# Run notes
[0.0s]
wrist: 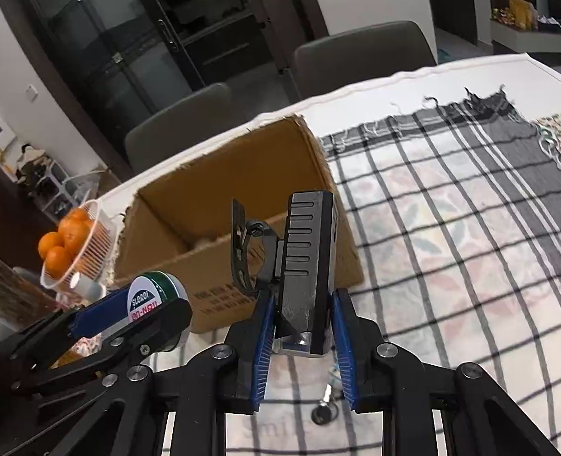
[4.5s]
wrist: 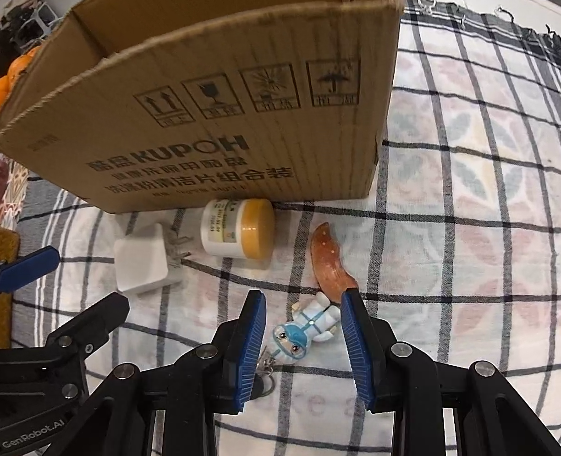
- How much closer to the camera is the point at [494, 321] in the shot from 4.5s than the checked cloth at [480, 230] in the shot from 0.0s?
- 13.2 cm
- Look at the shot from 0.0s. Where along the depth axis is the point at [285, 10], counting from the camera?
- 121.8 cm
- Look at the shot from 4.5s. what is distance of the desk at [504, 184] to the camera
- 17.5 cm
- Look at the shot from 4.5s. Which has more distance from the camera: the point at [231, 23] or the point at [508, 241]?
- The point at [508, 241]
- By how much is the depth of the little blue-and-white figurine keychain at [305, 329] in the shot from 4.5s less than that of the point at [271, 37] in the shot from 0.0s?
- 120.4 cm
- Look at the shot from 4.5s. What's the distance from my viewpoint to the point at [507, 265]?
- 16.0 cm
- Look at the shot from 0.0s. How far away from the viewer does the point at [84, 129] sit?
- 140.5 cm
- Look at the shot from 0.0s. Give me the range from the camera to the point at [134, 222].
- 31.3 cm
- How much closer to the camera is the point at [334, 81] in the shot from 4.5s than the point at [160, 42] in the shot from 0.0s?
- 110.6 cm
